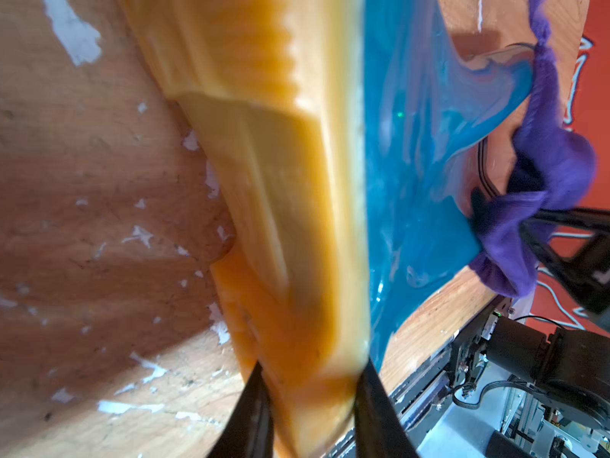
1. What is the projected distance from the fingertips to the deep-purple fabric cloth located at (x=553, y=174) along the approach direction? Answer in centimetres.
Ignoring sideways offset, the deep-purple fabric cloth located at (x=553, y=174) is ahead of the fingertips along the tool axis by 11.5 centimetres.
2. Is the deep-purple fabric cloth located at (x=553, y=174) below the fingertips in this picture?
No.
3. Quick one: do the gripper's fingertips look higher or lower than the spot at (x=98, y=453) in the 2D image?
The gripper's fingertips are higher in the 2D image.
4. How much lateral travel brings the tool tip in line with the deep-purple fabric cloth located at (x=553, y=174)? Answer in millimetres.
The lateral offset of the deep-purple fabric cloth located at (x=553, y=174) from the gripper fingertips is 172 millimetres to the right.
